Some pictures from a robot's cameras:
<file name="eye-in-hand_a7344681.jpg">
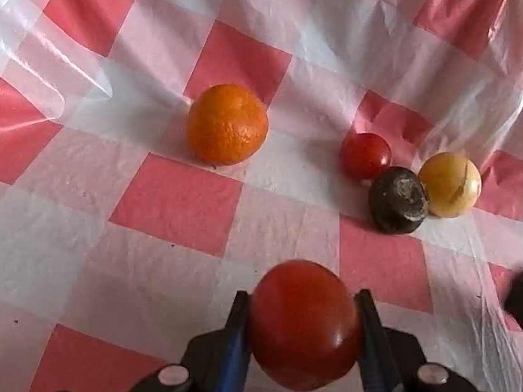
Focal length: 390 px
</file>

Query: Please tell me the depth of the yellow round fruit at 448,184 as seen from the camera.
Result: 9.2 in
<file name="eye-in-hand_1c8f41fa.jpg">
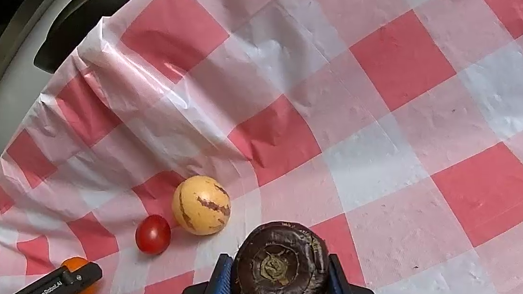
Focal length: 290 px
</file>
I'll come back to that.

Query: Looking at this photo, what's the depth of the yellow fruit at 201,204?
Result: 7.6 in
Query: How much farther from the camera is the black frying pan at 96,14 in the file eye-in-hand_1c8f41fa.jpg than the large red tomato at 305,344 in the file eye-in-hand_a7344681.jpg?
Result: 9.5 in
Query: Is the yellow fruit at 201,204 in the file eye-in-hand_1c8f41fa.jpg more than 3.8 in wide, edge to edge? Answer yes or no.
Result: no
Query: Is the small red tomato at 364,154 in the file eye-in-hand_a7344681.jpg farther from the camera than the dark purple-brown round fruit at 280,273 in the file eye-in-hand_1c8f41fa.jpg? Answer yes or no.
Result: yes
